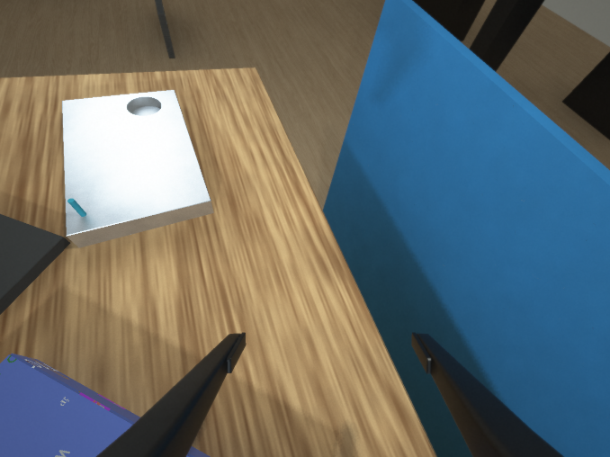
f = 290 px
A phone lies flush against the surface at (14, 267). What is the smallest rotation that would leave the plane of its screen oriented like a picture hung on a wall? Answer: About 90 degrees.
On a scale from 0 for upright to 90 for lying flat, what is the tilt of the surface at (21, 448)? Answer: About 90 degrees.
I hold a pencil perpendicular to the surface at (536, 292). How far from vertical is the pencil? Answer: About 90 degrees.
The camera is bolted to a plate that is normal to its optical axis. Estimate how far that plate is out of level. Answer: About 32 degrees.
